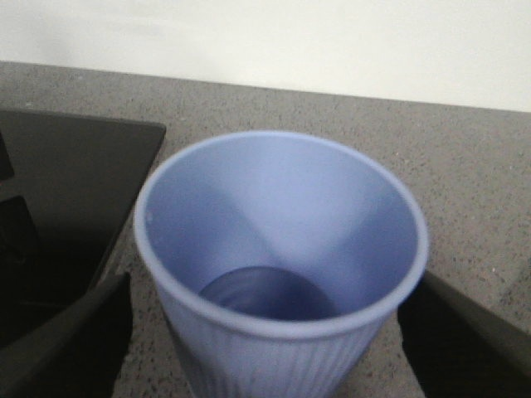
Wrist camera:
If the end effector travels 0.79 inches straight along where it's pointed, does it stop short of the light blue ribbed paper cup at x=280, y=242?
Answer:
Yes.
